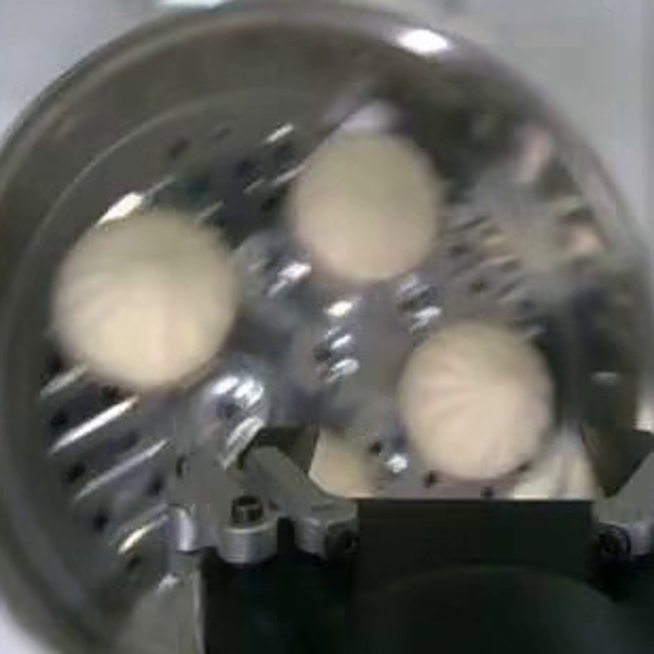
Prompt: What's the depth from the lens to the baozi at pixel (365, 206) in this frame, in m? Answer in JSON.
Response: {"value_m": 0.327}

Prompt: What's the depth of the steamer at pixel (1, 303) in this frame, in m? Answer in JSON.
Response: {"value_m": 0.271}

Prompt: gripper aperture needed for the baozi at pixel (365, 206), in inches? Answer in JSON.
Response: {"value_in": 2.9}

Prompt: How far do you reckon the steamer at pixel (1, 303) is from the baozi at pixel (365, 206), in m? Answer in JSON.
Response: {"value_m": 0.156}

